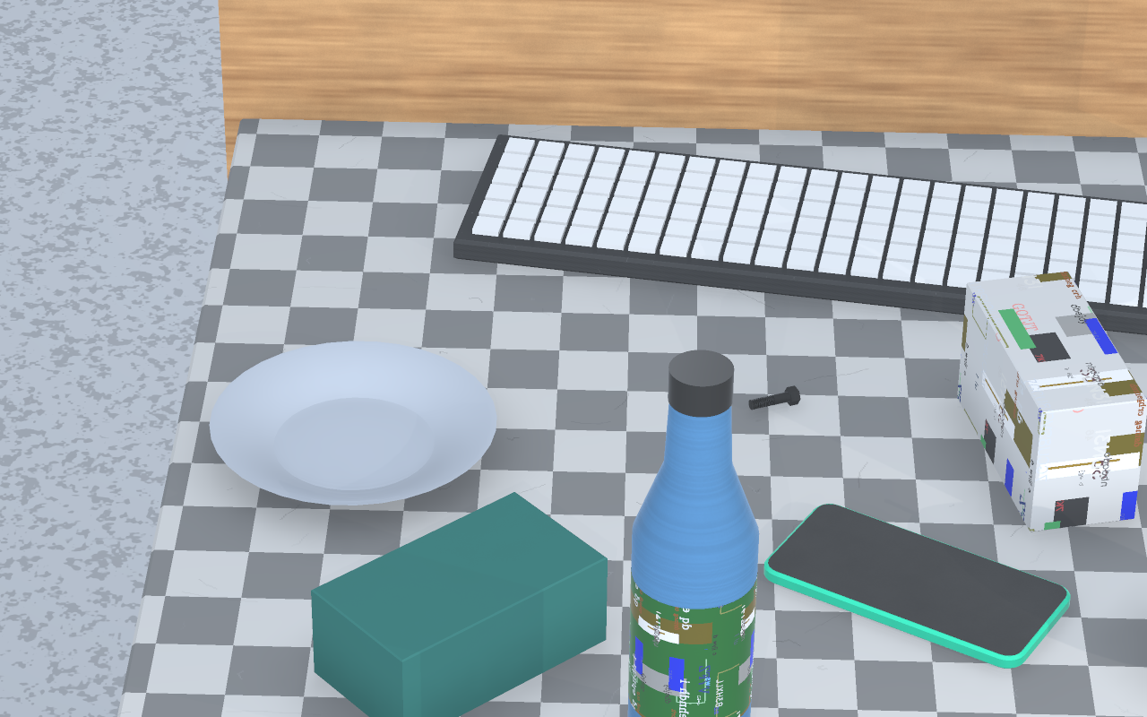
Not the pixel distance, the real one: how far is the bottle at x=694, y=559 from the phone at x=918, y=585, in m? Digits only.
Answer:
0.24
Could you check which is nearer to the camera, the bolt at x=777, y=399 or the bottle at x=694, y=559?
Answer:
bottle
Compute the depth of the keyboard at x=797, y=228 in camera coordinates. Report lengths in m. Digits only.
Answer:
2.14
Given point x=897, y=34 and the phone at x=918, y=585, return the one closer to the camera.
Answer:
phone at x=918, y=585
